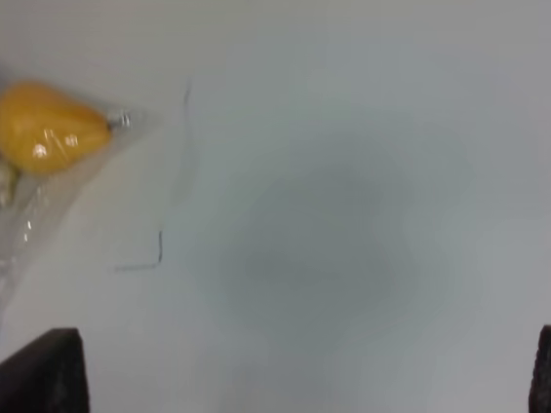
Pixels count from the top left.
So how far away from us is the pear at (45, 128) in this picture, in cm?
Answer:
50.9 cm.
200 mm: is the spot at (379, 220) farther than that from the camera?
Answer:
Yes.
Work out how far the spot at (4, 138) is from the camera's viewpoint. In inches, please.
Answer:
20.1 in.
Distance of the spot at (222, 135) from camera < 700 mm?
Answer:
Yes.
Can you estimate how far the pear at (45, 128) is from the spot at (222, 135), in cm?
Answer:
15.1 cm.
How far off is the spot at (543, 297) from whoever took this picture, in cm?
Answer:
41.2 cm.
